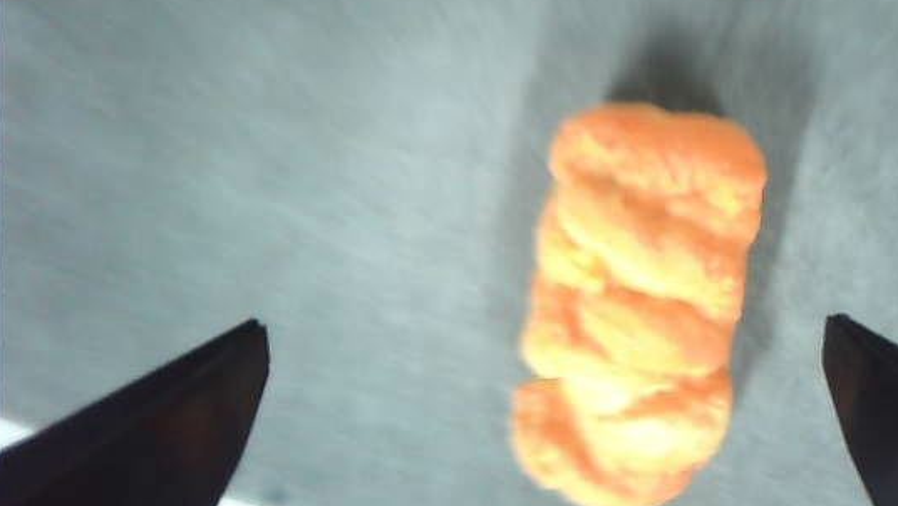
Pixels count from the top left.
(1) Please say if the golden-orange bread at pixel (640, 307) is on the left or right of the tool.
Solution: right
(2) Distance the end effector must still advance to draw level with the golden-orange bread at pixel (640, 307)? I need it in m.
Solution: 0.055 m
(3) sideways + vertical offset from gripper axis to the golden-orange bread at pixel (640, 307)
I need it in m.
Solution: right 0.023 m; down 0.028 m
